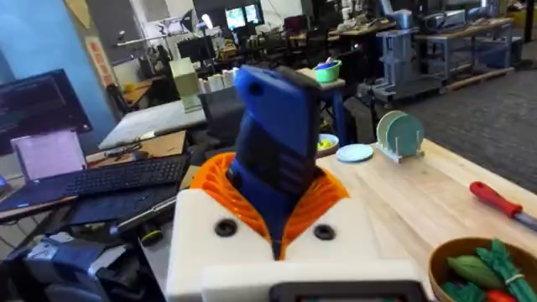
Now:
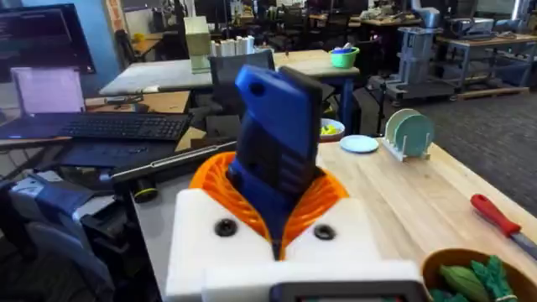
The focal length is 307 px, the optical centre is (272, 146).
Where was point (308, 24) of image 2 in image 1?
[289, 46]
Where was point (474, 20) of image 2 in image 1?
[446, 14]
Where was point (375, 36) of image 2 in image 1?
[356, 45]
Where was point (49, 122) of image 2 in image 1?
[53, 185]
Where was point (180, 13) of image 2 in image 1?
[165, 58]
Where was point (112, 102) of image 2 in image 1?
[111, 155]
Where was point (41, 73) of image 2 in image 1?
[41, 139]
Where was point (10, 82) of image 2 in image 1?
[12, 153]
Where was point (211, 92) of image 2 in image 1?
[205, 128]
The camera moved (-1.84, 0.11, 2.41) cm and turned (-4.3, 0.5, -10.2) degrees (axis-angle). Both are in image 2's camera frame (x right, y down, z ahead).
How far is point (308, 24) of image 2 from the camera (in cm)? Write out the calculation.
Match in image 1: (289, 46)
Lens distortion: small
Corrected for the turn = (289, 46) rotated by (4.3, -0.5, 10.2) degrees = (307, 25)
Disparity in x = 307 − 308 = -1 px, too small to triangulate
Depth by eye ≈ 481.3 cm
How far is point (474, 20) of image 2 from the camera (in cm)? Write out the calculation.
Match in image 1: (446, 14)
Lens distortion: small
Corrected for the turn = (446, 14) rotated by (4.3, -0.5, 10.2) degrees = (471, 21)
Disparity in x = 471 − 474 = -3 px, too small to triangulate
Depth by eye ≈ 400.6 cm
